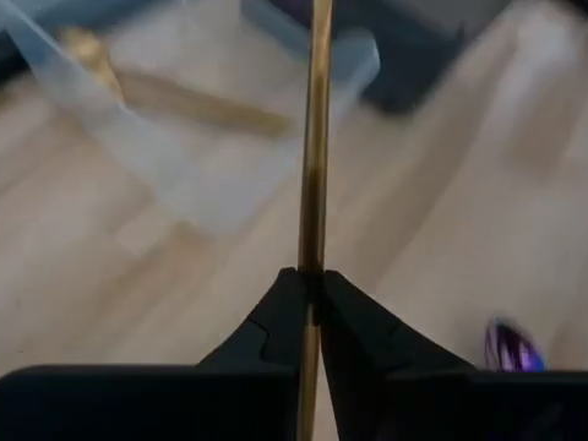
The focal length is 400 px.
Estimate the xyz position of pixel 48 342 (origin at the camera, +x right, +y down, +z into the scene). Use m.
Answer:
(-0.124, 0.061, 0.194)

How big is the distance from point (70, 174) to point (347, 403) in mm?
225

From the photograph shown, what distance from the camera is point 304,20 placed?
28.4cm

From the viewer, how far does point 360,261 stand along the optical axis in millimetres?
254

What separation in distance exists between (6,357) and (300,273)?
17.4cm

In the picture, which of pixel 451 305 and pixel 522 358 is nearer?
pixel 522 358

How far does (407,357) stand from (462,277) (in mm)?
224

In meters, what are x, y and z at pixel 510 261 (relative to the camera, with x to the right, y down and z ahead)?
(0.150, 0.029, 0.279)

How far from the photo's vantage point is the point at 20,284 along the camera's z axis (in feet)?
0.664

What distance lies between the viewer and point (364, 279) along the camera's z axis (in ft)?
0.816

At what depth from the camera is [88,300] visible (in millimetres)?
207

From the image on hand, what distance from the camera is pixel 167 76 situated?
11.30 inches

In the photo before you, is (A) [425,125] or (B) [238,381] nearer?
(B) [238,381]

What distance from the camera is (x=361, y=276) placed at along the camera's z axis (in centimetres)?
24.9

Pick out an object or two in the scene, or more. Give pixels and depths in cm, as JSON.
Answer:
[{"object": "gold spoon", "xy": [314, 146], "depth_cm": 9.1}]

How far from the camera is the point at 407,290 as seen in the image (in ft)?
0.825

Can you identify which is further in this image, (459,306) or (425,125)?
(425,125)

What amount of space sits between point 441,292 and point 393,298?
1.34 inches
